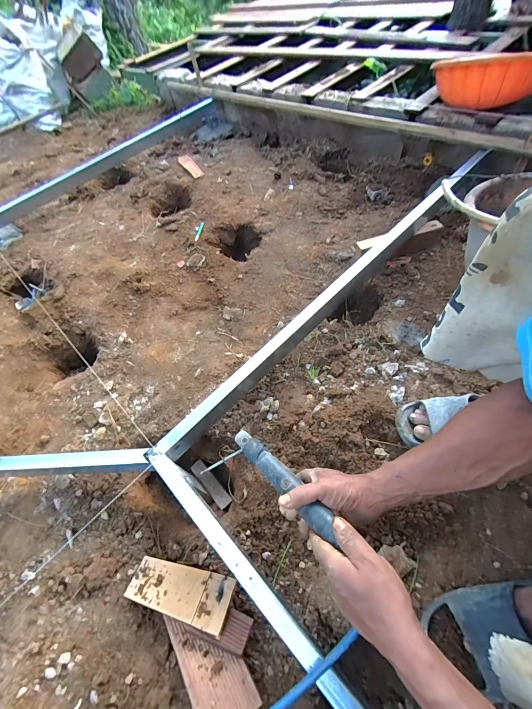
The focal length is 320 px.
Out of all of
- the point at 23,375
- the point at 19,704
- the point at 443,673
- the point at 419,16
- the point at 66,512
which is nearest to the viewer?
the point at 443,673

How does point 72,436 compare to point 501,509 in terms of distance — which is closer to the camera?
point 501,509

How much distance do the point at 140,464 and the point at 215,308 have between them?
500 mm

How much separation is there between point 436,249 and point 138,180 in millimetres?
1220

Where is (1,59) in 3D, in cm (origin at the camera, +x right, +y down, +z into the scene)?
(-126.9, -141.5, 152.9)

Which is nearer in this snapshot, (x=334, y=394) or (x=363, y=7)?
(x=334, y=394)

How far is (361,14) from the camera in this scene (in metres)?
1.601

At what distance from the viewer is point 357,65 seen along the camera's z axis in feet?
4.454

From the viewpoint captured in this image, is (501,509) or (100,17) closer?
(501,509)

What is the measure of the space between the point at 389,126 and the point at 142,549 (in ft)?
4.701

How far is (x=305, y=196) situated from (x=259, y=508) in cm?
106.9

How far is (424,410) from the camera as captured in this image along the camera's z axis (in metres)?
0.624

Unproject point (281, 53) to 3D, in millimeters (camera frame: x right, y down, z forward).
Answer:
(69, -1375, 1454)

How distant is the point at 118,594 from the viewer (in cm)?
56.0

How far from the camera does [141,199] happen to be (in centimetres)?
130.9

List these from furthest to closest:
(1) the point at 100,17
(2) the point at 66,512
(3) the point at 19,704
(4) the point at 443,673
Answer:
(1) the point at 100,17, (2) the point at 66,512, (3) the point at 19,704, (4) the point at 443,673

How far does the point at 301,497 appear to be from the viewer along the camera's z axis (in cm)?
43.5

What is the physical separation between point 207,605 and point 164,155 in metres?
1.685

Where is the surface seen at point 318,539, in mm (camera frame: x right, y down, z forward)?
(67, 236, 406)

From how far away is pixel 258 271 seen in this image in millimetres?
1013

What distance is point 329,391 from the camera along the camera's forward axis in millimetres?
730

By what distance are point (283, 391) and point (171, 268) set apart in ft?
2.018

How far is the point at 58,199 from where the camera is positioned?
1363mm
